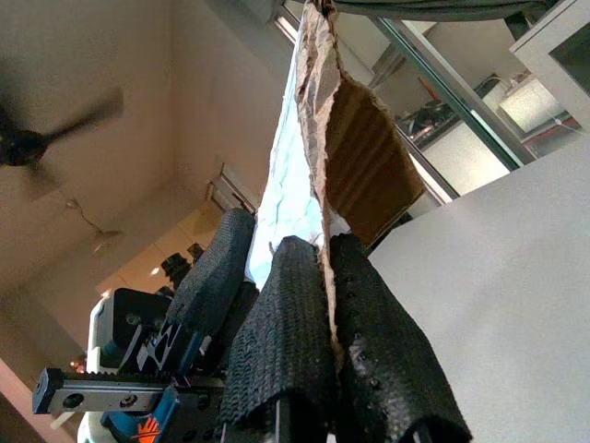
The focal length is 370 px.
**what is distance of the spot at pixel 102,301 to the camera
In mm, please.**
I'd estimate 244 millimetres.

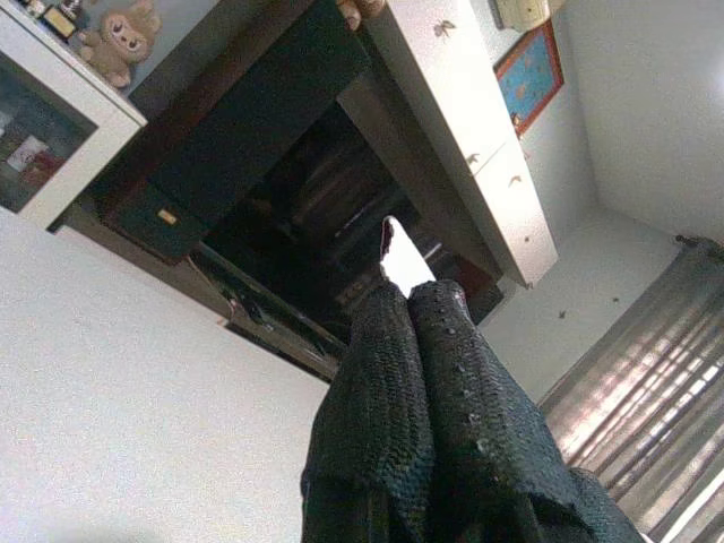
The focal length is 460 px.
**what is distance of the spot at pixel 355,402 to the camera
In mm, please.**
I'd estimate 60 millimetres.

